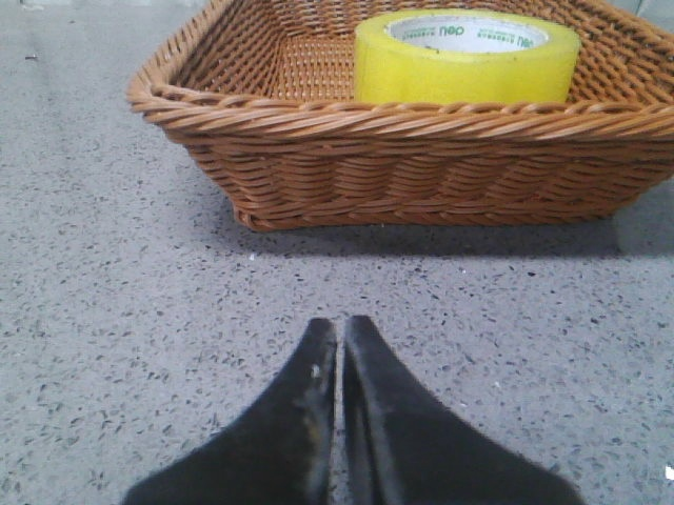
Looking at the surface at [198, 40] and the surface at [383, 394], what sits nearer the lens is the surface at [383, 394].
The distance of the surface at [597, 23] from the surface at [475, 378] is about 241 millimetres.
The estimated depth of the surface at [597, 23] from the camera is 304 millimetres.
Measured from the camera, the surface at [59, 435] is 152 millimetres away.
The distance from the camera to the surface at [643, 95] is 248 millimetres.
